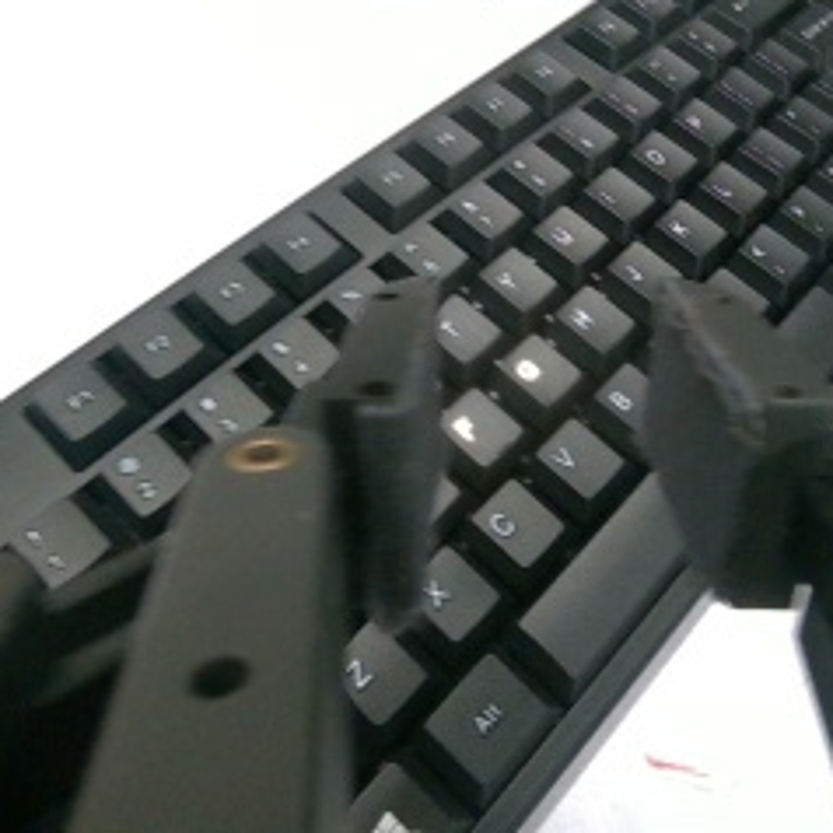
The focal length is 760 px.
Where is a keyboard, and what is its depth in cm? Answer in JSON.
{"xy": [764, 145], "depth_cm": 20.0}
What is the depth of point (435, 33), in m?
0.24
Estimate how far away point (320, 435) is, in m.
0.08
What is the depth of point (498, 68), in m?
0.21
